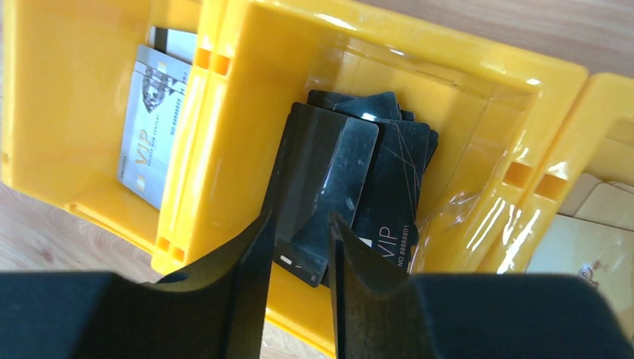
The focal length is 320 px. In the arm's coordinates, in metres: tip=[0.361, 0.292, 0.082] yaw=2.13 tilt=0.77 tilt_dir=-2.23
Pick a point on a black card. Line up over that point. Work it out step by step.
Black card: pixel (329, 140)
Going straight down, the gripper lands at: (327, 200)
Offset right in the image: about 0.002 m
Offset up in the image: about 0.035 m
Image right, in the arm's axes = (cos(yaw), sin(yaw)) = (cos(2.13), sin(2.13)) = (-0.531, 0.848)
Image up, in the arm's axes = (-sin(yaw), cos(yaw)) = (-0.848, -0.531)
Move = offset right * image right + offset up * image up = 0.002 * (-0.531, 0.848) + 0.035 * (-0.848, -0.531) = (-0.031, -0.017) m
Target = tip + move = (0.361, 0.292) + (-0.031, -0.017) = (0.330, 0.275) m
Distance to move = sqrt((-0.031)^2 + (-0.017)^2) = 0.035 m
Lined up already (within 0.02 m)? 0.035 >= 0.02, so no
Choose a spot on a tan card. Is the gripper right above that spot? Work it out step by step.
Tan card: pixel (606, 209)
Going straight down, the gripper lands at: (327, 200)
Offset right in the image: about 0.137 m
Offset up in the image: about 0.005 m (measured parallel to the ground, though from here the point appears below the landing spot)
Image right, in the arm's axes = (cos(yaw), sin(yaw)) = (cos(2.13), sin(2.13)) = (-0.531, 0.848)
Image up, in the arm's axes = (-sin(yaw), cos(yaw)) = (-0.848, -0.531)
Move = offset right * image right + offset up * image up = 0.137 * (-0.531, 0.848) + 0.005 * (-0.848, -0.531) = (-0.077, 0.114) m
Target = tip + move = (0.361, 0.292) + (-0.077, 0.114) = (0.284, 0.406) m
Distance to move = sqrt((-0.077)^2 + 0.114^2) = 0.138 m
Lined up (within 0.02 m)? 0.138 >= 0.02, so no
